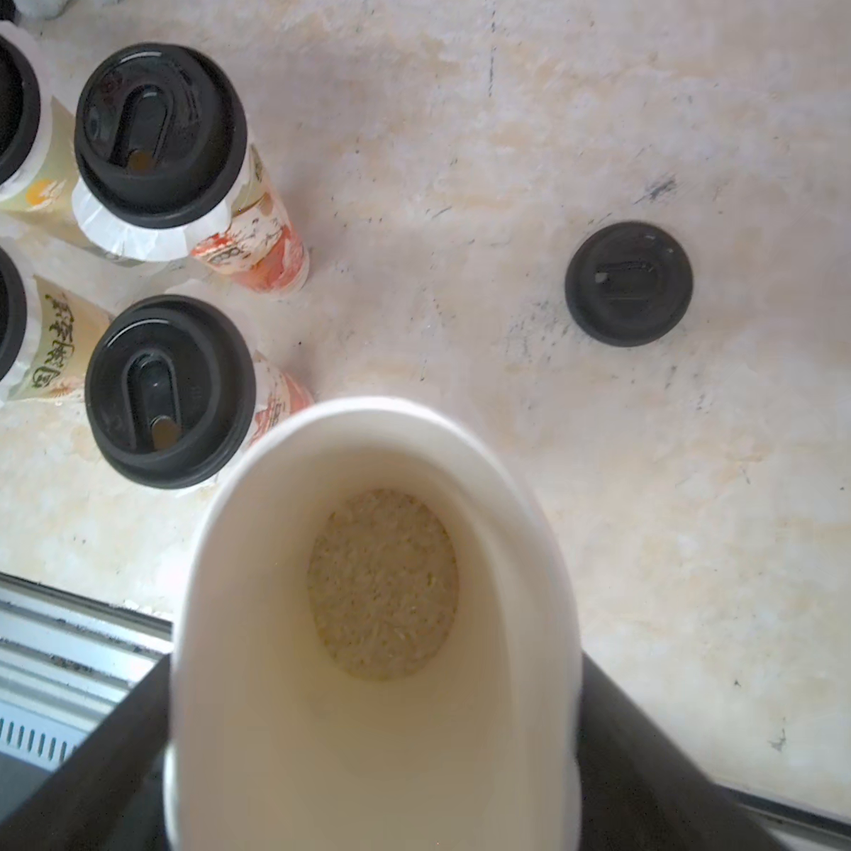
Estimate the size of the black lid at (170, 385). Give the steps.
Real size ~ 8.8 cm
Endpoints: (170, 296), (170, 488)
Size in pixels = 488 - 296 = 192 px
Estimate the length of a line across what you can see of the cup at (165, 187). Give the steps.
Real size ~ 10.2 cm
Endpoints: (80, 225), (255, 149)
Size in pixels = sqrt((255 - 80)**2 + (225 - 149)**2) = 191 px
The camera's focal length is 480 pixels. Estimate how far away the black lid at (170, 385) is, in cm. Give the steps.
Depth = focal length * real size / size in pixels = 480 * 8.8 / 192 = 22.0 cm
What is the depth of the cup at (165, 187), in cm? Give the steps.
Depth = focal length * real size / size in pixels = 480 * 10.2 / 191 = 25.6 cm
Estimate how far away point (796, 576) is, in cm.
34.3
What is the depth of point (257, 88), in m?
0.438
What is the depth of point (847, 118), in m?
0.359
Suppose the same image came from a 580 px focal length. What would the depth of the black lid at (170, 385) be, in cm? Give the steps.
Depth = focal length * real size / size in pixels = 580 * 8.8 / 192 = 26.6 cm
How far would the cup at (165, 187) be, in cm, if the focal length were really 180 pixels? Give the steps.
Depth = focal length * real size / size in pixels = 180 * 10.2 / 191 = 9.6 cm
